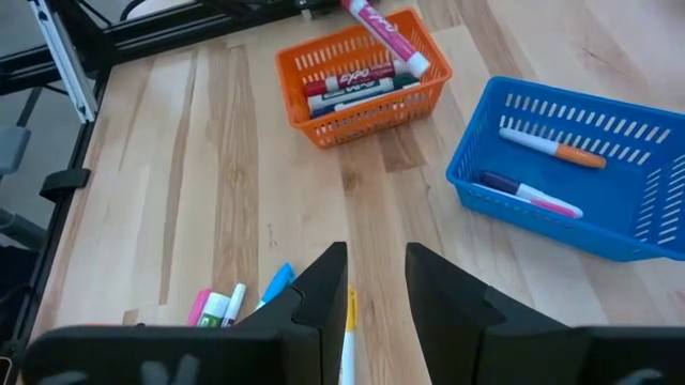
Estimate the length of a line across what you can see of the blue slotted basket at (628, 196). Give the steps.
Physical span ≈ 11.4 cm
Edge pixels: (560, 241), (590, 97)
Span in the image = √((590 - 560)² + (241 - 97)²) = 147 px
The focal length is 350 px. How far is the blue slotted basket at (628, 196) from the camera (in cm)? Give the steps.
Depth = focal length · physical span / span in the image = 350 · 11.4 / 147 = 27.1 cm
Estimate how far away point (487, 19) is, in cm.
40.8
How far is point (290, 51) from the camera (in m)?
0.36
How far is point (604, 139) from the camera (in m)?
0.28
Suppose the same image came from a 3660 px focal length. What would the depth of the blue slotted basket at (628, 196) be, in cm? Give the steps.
Depth = focal length · physical span / span in the image = 3660 · 11.4 / 147 = 283.8 cm
